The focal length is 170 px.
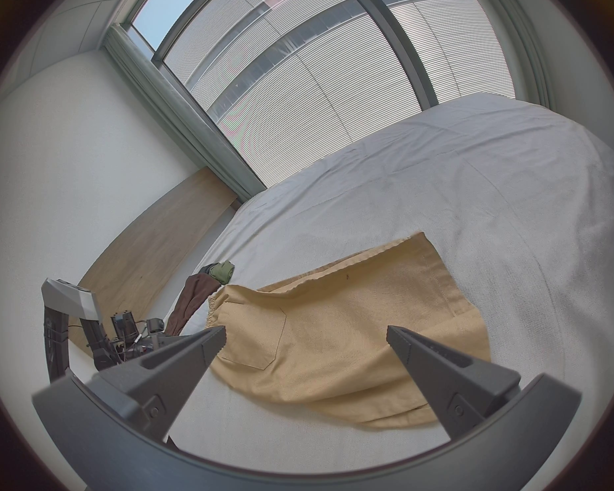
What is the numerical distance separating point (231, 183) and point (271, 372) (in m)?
1.42

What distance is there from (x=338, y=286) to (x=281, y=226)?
391 mm

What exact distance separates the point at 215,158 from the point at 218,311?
1.29 meters

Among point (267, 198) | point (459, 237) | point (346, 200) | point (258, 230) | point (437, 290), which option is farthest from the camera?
point (267, 198)

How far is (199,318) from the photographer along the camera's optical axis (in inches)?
17.41

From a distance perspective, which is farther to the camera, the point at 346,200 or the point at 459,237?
the point at 346,200

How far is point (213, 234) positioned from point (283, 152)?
801mm

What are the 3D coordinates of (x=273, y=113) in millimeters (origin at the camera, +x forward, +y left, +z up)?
(992, 235, 920)

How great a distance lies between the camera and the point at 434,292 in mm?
178

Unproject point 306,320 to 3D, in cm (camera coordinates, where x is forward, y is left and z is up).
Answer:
(27.7, 0.0, -12.8)

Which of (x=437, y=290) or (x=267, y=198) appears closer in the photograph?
(x=437, y=290)

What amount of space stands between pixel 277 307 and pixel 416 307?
0.24 m

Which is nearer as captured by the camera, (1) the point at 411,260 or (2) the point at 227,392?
(1) the point at 411,260

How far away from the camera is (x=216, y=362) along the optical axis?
0.28m

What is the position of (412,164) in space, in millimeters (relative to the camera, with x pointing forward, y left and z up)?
(409, -298, 226)

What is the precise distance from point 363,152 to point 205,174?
4.003ft

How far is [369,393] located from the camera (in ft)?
0.47

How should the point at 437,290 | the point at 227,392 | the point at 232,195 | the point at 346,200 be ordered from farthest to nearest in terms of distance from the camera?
1. the point at 232,195
2. the point at 346,200
3. the point at 227,392
4. the point at 437,290

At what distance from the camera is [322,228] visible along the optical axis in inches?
17.77

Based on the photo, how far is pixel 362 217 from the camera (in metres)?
0.38

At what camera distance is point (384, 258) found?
238mm

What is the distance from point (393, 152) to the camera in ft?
1.72

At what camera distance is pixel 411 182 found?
0.36m
